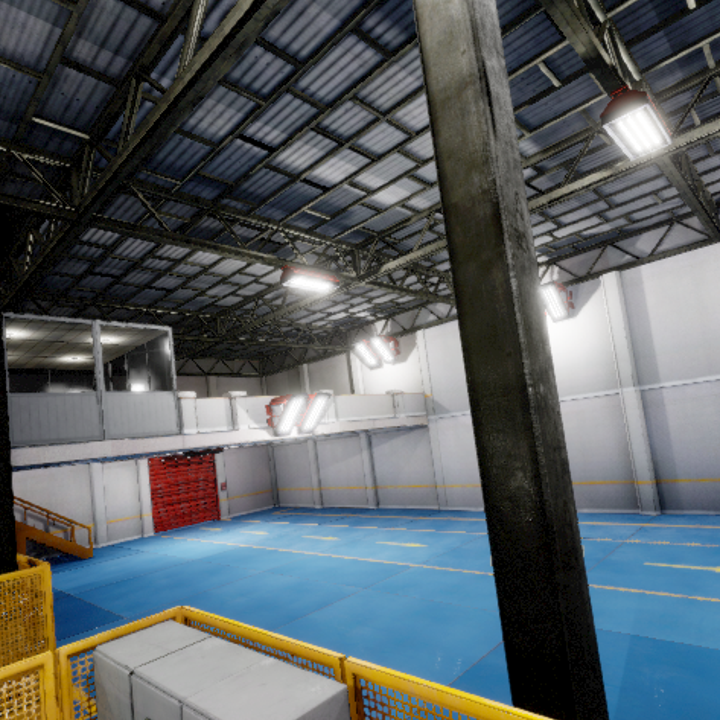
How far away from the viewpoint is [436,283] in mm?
19482

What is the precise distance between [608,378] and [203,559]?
15225 millimetres

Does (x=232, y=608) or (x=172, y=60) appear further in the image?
(x=232, y=608)

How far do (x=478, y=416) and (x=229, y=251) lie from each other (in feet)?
30.5

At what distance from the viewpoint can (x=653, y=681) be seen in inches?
240

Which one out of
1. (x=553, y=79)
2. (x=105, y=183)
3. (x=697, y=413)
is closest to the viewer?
(x=105, y=183)

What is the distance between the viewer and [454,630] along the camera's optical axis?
27.0 ft

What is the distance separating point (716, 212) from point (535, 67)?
10207mm

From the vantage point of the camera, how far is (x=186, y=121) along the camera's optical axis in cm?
848

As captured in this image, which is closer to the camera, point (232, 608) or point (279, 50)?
point (279, 50)

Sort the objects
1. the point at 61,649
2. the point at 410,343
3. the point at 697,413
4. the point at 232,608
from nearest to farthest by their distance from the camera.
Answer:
the point at 61,649 < the point at 232,608 < the point at 697,413 < the point at 410,343

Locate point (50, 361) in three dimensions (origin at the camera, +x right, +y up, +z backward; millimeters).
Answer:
(-9908, -84, -15181)

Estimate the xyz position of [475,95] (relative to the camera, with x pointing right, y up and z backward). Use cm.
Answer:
(73, 168, -331)

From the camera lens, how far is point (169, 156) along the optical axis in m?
9.33

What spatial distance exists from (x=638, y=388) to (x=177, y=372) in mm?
21207

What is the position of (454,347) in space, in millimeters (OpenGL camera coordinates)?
(3957, 434, -20990)

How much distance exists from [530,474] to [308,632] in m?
7.65

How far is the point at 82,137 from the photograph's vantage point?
8.49 metres

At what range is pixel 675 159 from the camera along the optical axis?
10.8 m

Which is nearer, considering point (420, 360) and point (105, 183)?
point (105, 183)

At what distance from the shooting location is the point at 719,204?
602 inches

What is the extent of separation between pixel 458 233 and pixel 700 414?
1550 centimetres

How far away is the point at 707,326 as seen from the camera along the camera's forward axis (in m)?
15.3
